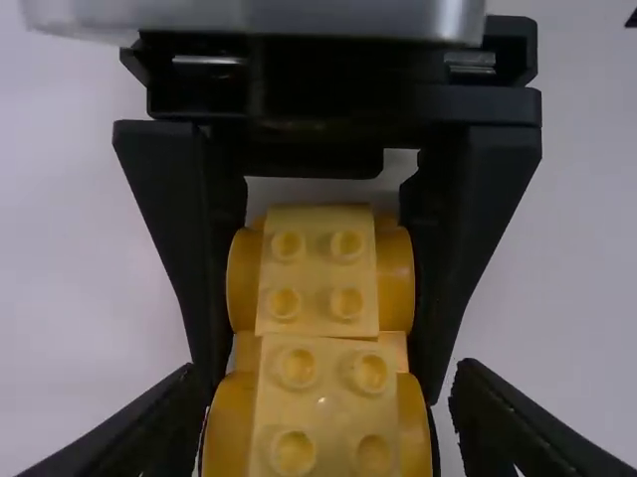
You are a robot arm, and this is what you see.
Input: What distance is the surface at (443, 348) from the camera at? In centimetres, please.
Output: 11.0 centimetres.
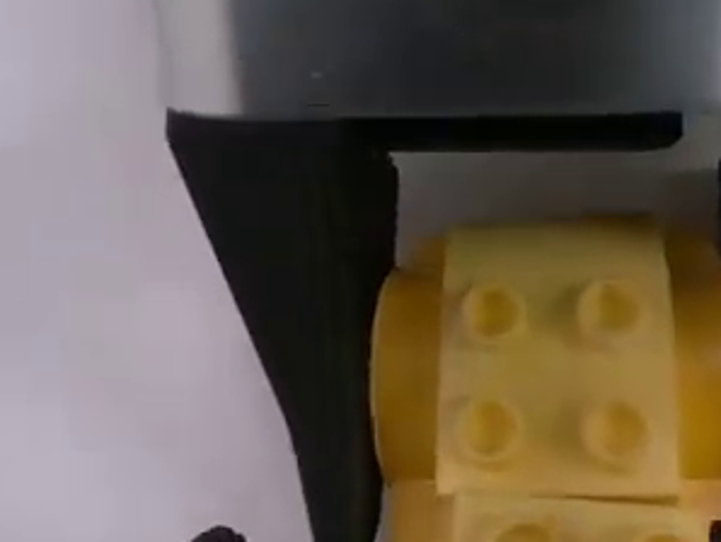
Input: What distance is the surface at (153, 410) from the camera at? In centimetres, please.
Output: 18.6 centimetres.
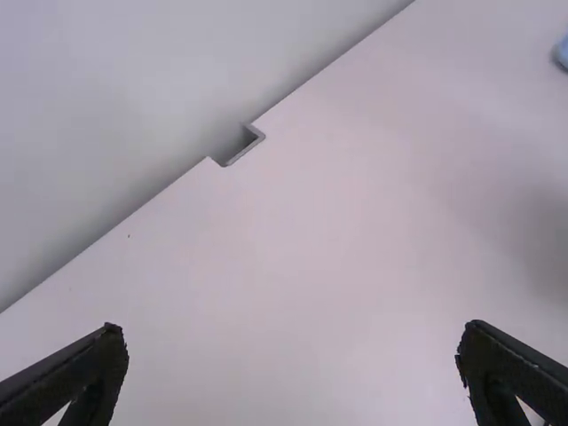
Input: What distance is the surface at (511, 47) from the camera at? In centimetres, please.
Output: 45.8 centimetres.
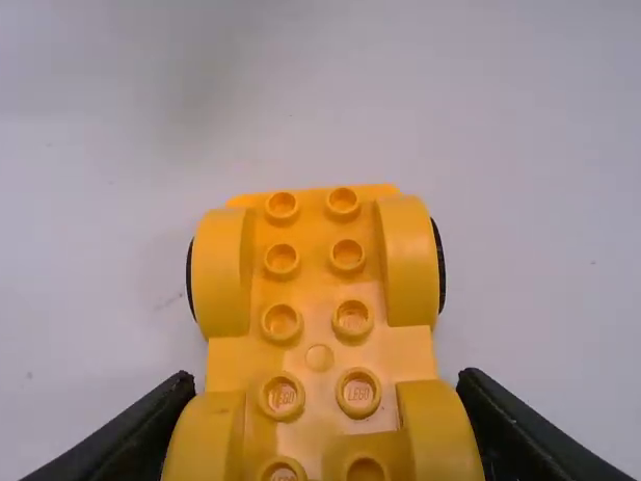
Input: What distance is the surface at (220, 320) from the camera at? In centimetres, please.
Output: 9.2 centimetres.
